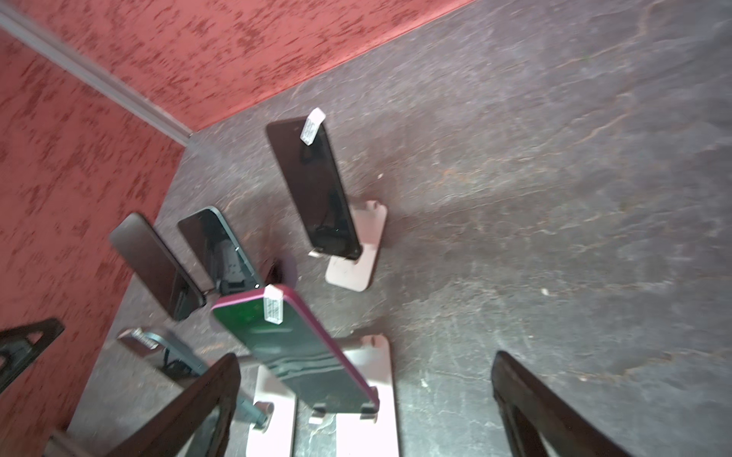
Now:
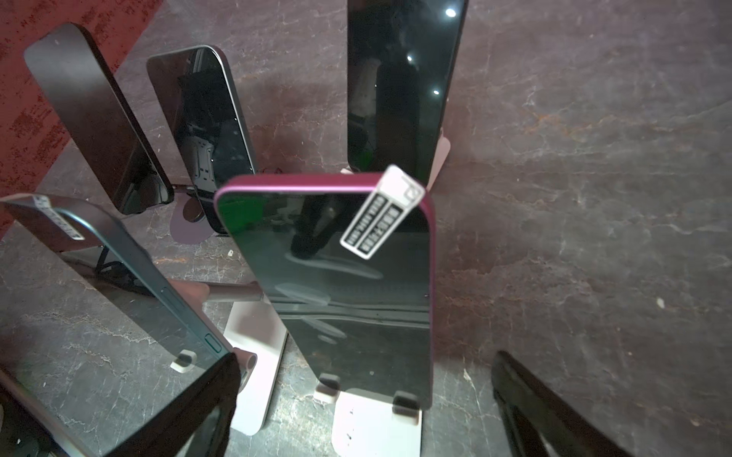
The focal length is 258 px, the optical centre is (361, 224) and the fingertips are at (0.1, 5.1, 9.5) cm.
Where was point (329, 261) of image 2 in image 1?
[269, 328]
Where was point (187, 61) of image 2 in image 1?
[199, 218]
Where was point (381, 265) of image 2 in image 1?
[291, 324]
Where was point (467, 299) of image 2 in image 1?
[416, 323]
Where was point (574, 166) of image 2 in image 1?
[471, 203]
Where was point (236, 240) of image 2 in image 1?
[231, 329]
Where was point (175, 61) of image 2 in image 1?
[192, 220]
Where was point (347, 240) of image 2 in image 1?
[270, 317]
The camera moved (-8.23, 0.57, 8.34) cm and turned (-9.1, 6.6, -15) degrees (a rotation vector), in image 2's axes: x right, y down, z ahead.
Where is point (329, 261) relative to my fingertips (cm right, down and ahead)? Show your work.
Match in image 1: (269, 328)
Lens distortion: small
Without the rotation = (269, 328) rotated by (9.1, -6.6, 15) degrees = (220, 257)
Parallax in x = 220 - 329 = -109 px
Pixels from centre = 220 - 361 = -141 px
Depth = (focal length * move right - pixels from centre * move ahead) / parallax = (258 * (-8.23) - (-141) * 8.34) / (-109) = (-2123.34 - (-1175.94)) / (-109) = -947.4 / (-109) = 8.7 cm
Right of the camera = (x - centre x) * depth / focal length = (329 - 361) * 8.7 / 258 = -1.1 cm
Down from the camera = (y - centre y) * depth / focal length = (261 - 224) * 8.7 / 258 = 1.2 cm
From the fingertips = (right, down, depth) - fingertips = (-1.1, 1.2, 8.7) - (0.1, 5.1, 9.5) = (-1.2, -3.9, -0.8) cm
Is that point where the fingertips would close? no
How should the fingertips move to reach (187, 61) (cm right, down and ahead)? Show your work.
Match in image 1: (199, 218)
Lens distortion: small, but non-square pixels can throw off triangulation
Estimated depth: about 18.9 cm
Right of the camera: about -12.8 cm
Down from the camera: about -11.1 cm
From the fingertips = (right, down, depth) - fingertips = (-12.8, -11.1, 18.9) - (0.1, 5.1, 9.5) = (-12.9, -16.2, 9.4) cm
Is that point where the fingertips would close? no
